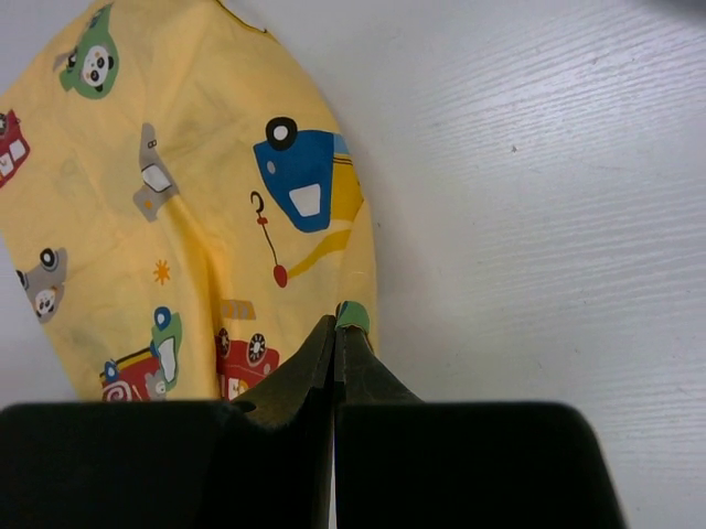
(1) I need the actual distance from the spot at pixel (160,200) to the spot at pixel (239,259), not the on-screen one. Round it.
Solution: 8 centimetres
(2) What's the range from the camera to the spot at pixel (440,164)? Round it.
Solution: 25 centimetres
(3) camera to the spot at pixel (239,259) distance pls
Round it.
Solution: 29 centimetres
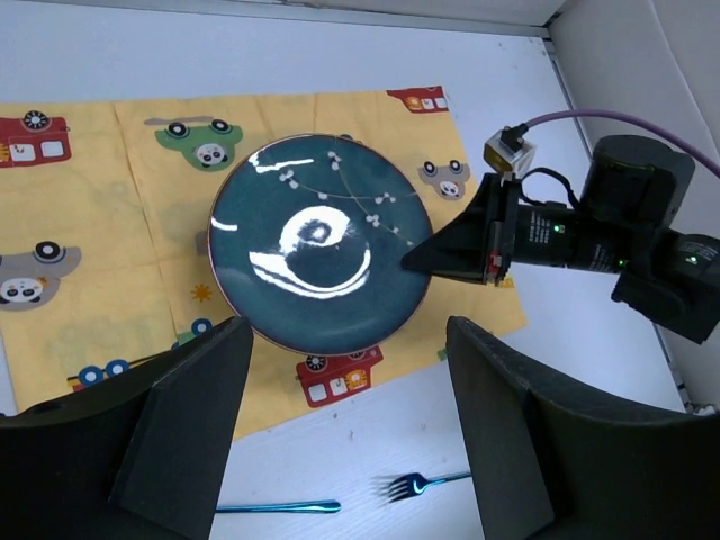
(4) I need the actual distance from the spot at pixel (11,209) to the spot at pixel (442,395), not the on-screen one. Round it.
Solution: 47 centimetres
(5) What's the range from the camera to the spot at pixel (442,395)? Round it.
Solution: 52 centimetres
(6) camera to the spot at pixel (566,133) distance pls
Round it.
Solution: 75 centimetres
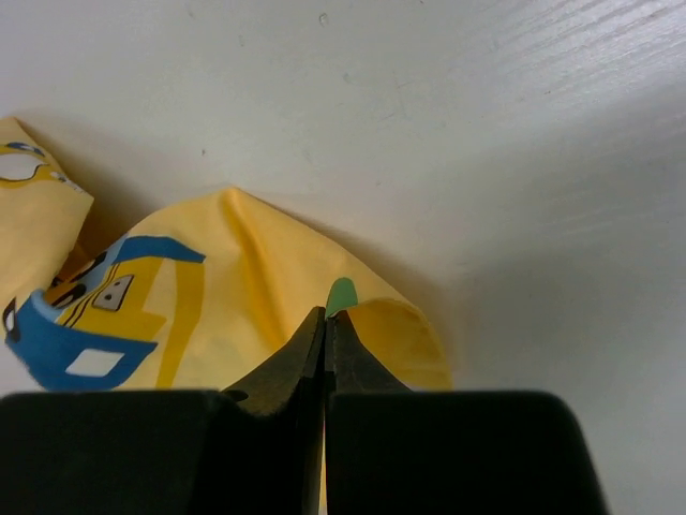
(7) I need the actual distance from the spot at pixel (94,315) to the spot at pixel (611,131), not the on-screen one. Round it.
Solution: 18 centimetres
(8) What's the range from the camera to the spot at pixel (280,298)? Round it.
Solution: 18 centimetres
(9) camera to the spot at pixel (94,315) distance pls
Round it.
Solution: 16 centimetres
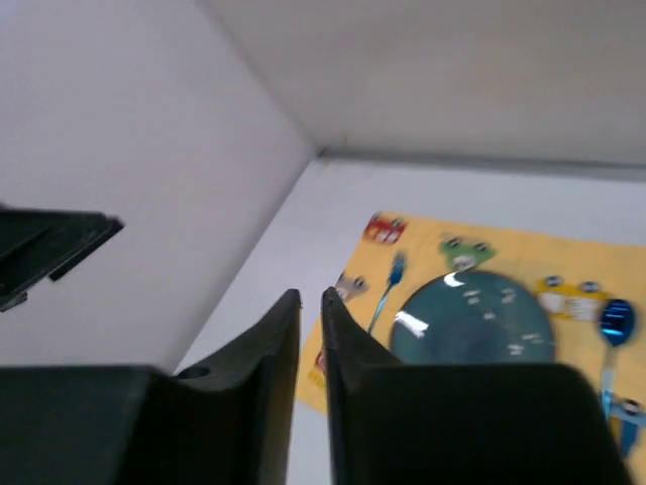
(10) I need the actual distance from the spot at pixel (33,34) to the spot at pixel (338,190), not the on-screen one. Round it.
Solution: 58 centimetres
(11) What's the range from the camera to the spot at pixel (133,105)? Round it.
Solution: 70 centimetres
(12) camera to the spot at pixel (33,34) distance pls
Round it.
Solution: 59 centimetres
